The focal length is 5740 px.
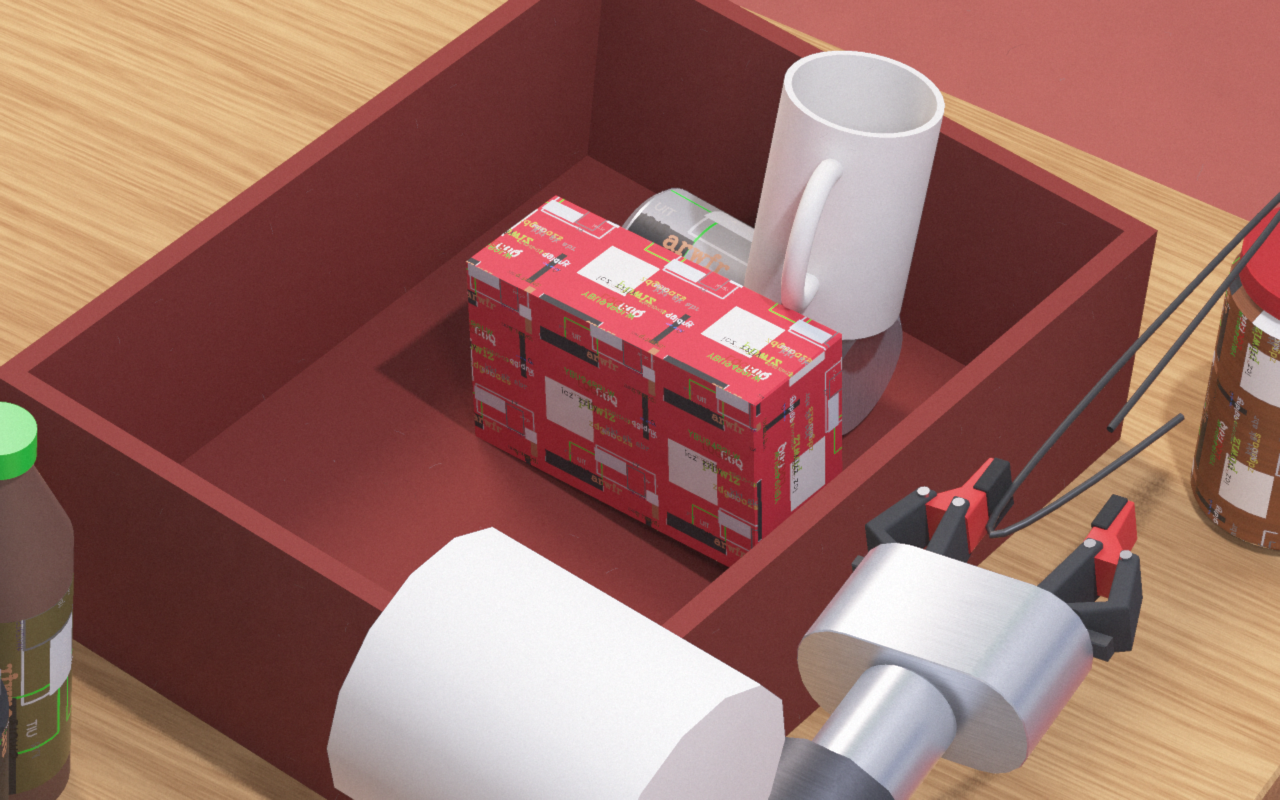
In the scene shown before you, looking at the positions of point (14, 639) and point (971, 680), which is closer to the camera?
point (971, 680)

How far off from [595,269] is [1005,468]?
304 mm

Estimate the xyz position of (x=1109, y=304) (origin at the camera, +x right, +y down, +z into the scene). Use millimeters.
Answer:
(199, -40, 2427)

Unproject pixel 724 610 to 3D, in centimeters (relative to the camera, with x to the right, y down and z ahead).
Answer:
(3.3, 8.2, 224.7)

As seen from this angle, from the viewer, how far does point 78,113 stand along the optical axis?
262.3cm

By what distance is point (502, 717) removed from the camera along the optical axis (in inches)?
72.37

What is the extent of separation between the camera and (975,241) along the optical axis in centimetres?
249.2

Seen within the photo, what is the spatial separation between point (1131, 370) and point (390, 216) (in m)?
0.329

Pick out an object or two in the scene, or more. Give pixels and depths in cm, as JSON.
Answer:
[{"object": "box", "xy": [651, 380], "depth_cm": 237.5}]

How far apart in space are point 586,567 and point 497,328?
108mm

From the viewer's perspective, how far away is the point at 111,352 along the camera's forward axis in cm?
235.9

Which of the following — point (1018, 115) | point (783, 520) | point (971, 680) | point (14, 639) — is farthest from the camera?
point (1018, 115)

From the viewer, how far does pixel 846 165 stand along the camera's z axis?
2377 mm

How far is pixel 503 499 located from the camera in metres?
2.449

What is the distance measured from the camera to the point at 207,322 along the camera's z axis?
7.912 ft

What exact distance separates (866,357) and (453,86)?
215 millimetres

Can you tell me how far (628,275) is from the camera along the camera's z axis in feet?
7.898
